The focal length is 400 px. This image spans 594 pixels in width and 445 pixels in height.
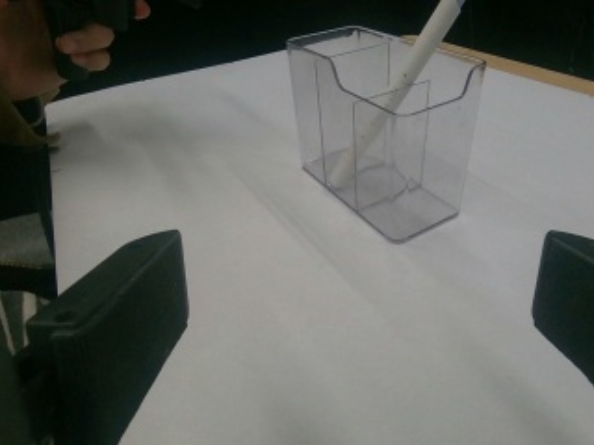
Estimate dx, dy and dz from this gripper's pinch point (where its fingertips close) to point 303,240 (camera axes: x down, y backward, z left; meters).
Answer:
(0.005, -0.155, 0.010)

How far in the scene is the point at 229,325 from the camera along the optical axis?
0.707 feet

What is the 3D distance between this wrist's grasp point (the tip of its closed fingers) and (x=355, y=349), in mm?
102

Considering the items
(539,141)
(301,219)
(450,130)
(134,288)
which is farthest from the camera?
(539,141)

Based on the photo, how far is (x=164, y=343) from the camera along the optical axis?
0.282 feet

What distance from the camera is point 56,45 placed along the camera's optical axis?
33.8 centimetres

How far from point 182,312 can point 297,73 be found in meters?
0.22

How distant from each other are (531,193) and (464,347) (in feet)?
0.51

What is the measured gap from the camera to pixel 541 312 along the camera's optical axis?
83mm

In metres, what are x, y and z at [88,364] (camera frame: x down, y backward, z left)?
(0.021, -0.062, 0.031)

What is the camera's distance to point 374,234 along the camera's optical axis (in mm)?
266

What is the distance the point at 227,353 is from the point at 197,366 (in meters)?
0.01

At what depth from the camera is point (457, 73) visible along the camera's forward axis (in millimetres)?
232

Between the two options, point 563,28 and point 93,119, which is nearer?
point 93,119

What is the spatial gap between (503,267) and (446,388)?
0.299 ft

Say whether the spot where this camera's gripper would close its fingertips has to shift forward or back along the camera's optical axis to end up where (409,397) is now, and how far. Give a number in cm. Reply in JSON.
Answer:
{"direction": "forward", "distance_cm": 6.2}

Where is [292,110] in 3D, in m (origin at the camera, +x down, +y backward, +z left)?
(-0.125, -0.449, 0.005)

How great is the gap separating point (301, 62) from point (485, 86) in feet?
0.96

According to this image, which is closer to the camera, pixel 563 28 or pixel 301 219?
pixel 301 219

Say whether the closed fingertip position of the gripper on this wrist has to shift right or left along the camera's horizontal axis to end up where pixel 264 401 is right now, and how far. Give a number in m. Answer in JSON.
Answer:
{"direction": "left", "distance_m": 0.029}

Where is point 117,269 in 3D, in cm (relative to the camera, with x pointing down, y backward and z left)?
(0.9, -7.8, 3.4)

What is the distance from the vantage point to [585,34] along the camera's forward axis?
1.63 meters

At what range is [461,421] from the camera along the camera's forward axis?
0.16 m

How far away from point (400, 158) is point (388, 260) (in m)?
0.06

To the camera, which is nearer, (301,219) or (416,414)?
(416,414)

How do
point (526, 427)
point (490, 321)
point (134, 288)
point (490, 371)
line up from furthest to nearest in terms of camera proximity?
point (490, 321), point (490, 371), point (526, 427), point (134, 288)

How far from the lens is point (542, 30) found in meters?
1.69
